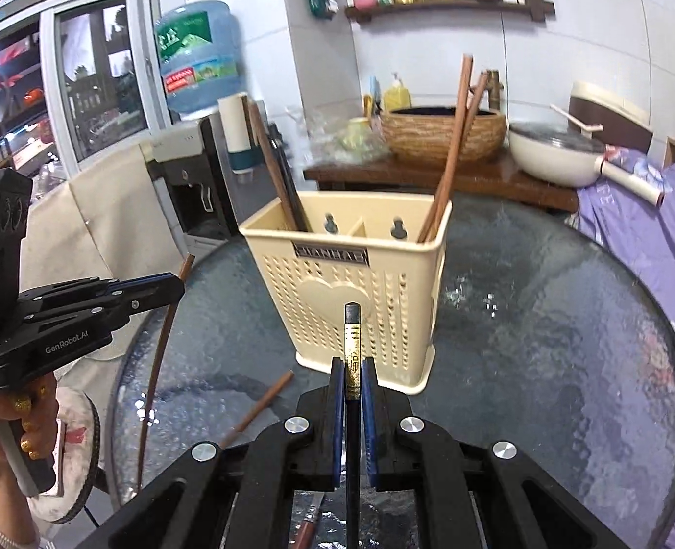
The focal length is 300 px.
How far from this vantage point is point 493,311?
31.7cm

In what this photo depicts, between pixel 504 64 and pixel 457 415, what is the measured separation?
3.719 ft

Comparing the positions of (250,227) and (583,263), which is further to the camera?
(583,263)

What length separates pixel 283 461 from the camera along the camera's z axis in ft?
0.200

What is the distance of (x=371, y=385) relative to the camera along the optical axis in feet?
0.322

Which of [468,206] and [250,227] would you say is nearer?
[250,227]

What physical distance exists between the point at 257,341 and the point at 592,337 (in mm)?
398

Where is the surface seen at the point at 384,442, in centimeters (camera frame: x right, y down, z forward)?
(1.2, 4.5, 7.1)

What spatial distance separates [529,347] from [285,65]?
97.2 centimetres

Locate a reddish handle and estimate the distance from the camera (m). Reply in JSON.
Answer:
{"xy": [302, 545], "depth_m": 0.148}

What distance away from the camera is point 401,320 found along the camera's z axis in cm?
20.2

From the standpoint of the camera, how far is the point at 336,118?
0.895 metres

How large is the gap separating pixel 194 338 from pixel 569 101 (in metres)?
1.179

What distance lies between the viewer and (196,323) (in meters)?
0.387

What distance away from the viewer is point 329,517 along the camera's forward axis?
172 mm

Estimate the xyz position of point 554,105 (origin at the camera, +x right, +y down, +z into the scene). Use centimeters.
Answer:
(76.1, -61.9, 73.9)

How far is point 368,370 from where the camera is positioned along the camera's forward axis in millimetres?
109

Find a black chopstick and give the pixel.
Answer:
(352, 335)

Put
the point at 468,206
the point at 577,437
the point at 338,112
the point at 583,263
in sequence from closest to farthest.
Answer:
the point at 577,437
the point at 583,263
the point at 468,206
the point at 338,112
